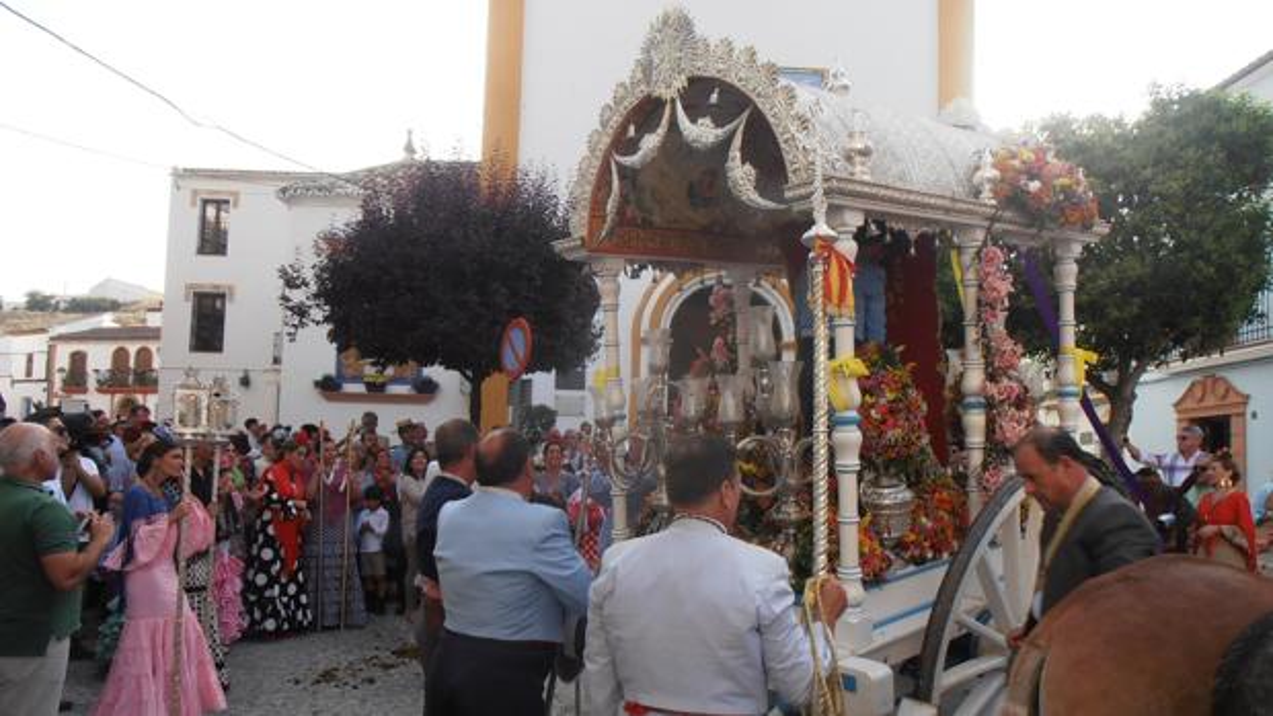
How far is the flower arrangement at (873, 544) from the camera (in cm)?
481.8
